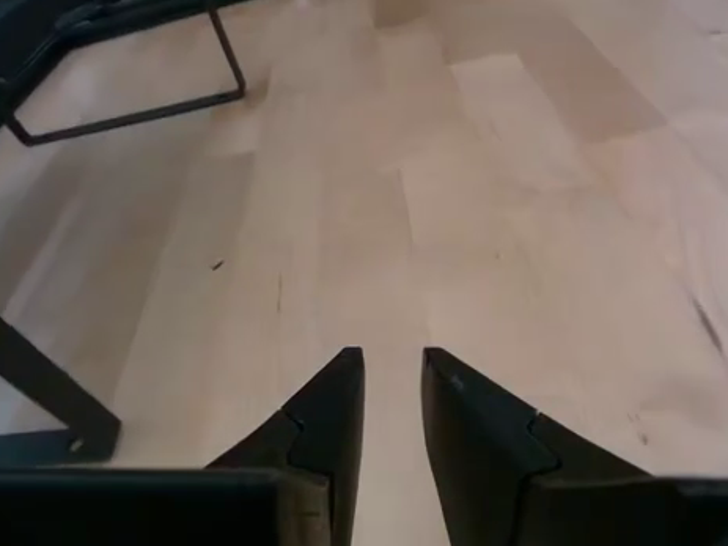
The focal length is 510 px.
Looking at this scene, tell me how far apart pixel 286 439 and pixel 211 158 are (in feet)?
1.057

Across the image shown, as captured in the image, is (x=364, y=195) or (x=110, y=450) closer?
(x=110, y=450)

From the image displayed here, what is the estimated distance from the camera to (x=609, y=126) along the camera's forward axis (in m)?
0.280

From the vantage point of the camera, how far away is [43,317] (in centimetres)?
27.1

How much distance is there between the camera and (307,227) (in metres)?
0.276

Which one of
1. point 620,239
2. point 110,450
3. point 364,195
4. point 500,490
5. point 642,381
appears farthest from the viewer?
point 364,195

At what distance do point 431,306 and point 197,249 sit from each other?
14.1 cm

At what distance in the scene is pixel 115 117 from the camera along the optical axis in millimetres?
439

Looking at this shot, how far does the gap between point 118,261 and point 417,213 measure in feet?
0.573

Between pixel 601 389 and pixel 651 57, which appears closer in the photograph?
pixel 601 389

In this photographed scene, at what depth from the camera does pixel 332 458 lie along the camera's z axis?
60mm

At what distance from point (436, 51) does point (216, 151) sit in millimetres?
184

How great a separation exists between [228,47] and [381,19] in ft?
0.478

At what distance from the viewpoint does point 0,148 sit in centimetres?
45.5

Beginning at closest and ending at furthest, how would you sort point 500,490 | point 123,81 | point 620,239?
point 500,490 < point 620,239 < point 123,81

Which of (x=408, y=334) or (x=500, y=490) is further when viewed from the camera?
(x=408, y=334)

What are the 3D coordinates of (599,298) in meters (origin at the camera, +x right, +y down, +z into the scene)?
(0.093, 0.010, 0.204)

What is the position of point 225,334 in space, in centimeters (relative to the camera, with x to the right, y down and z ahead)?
(-6.4, 2.8, 23.3)

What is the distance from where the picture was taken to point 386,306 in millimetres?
225

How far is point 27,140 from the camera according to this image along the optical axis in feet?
1.463

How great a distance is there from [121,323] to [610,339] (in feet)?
0.733

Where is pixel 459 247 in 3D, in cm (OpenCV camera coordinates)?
(4.4, -1.2, 24.0)

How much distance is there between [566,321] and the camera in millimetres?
200
